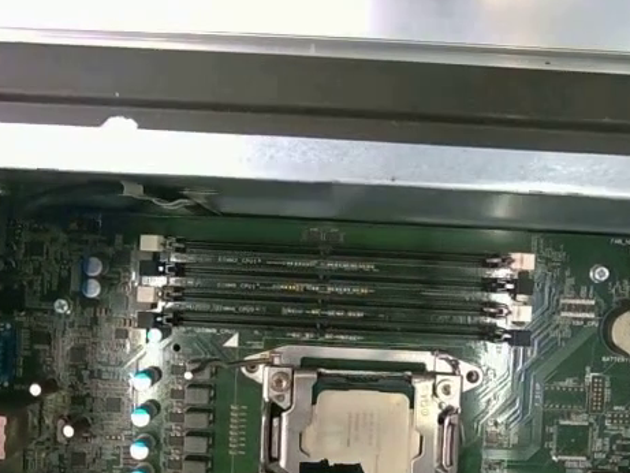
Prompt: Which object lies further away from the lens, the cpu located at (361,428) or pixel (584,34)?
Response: pixel (584,34)

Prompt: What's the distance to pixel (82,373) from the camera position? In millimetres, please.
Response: 229 mm

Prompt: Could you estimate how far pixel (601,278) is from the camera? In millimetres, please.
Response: 236 mm

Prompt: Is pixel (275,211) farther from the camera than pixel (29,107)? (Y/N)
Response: Y

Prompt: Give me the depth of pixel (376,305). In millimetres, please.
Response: 233 mm

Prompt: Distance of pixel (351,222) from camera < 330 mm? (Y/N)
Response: Y

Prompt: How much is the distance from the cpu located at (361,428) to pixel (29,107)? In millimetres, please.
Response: 183 mm

